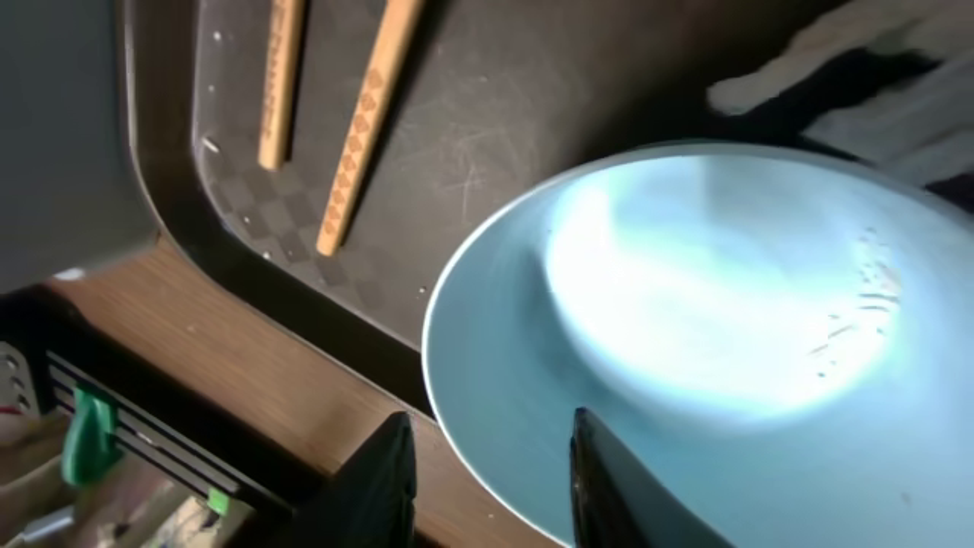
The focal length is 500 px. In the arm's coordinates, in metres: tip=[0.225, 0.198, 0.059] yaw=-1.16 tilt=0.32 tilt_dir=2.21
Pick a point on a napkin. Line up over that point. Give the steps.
Napkin: pixel (910, 125)
Where the gripper would land: (547, 295)
Offset right in the image ≈ 0.074 m
Offset up in the image ≈ 0.054 m
Image right, in the arm's axes = (cos(yaw), sin(yaw)) = (cos(-1.16), sin(-1.16)) = (0.399, -0.917)
Image up, in the arm's axes = (-sin(yaw), cos(yaw)) = (0.917, 0.399)
Move = offset right × image right + offset up × image up = 0.074 × (0.399, -0.917) + 0.054 × (0.917, 0.399) = (0.079, -0.046) m
Goal = tip + move = (0.225, 0.198) + (0.079, -0.046) = (0.304, 0.152) m
Distance to move = √(0.079² + (-0.046)²) = 0.091 m
Lined up before the move (within 0.02 m)? 0.091 ≥ 0.02, so no
